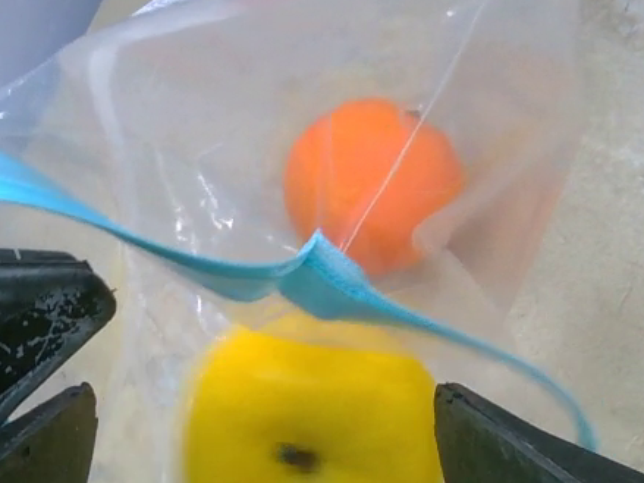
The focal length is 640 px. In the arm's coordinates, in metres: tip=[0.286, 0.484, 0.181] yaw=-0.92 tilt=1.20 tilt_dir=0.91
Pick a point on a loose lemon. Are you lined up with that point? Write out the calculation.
Loose lemon: pixel (307, 473)
Spot straight below the gripper: (278, 413)
Error right in the image ≈ 0.002 m
Error up in the image ≈ -0.013 m
Image right, in the arm's axes = (cos(yaw), sin(yaw)) = (cos(-0.92), sin(-0.92)) = (0.606, -0.796)
Image up, in the arm's axes = (-sin(yaw), cos(yaw)) = (0.796, 0.606)
Move = error right × image right + error up × image up = 0.002 × (0.606, -0.796) + (-0.013) × (0.796, 0.606) = (-0.009, -0.009) m
Goal = tip + move = (0.286, 0.484) + (-0.009, -0.009) = (0.277, 0.475) m
Length of the move = √((-0.009)² + (-0.009)²) = 0.013 m
Lined up (within 0.02 m)? 0.013 < 0.02, so yes
